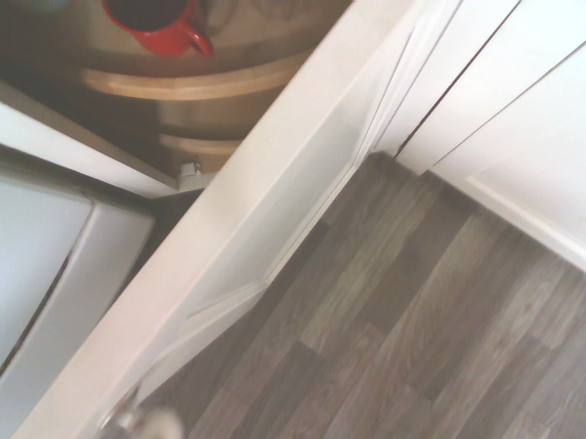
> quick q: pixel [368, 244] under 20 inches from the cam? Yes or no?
no
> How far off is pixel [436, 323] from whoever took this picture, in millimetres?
It's 965 millimetres away.
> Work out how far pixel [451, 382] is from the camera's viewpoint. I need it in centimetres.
95.7 centimetres, roughly.
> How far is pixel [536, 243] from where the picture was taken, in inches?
Close to 38.1 inches.
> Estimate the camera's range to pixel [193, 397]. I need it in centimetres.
About 97.6 centimetres.
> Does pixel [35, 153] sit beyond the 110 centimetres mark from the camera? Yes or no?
no
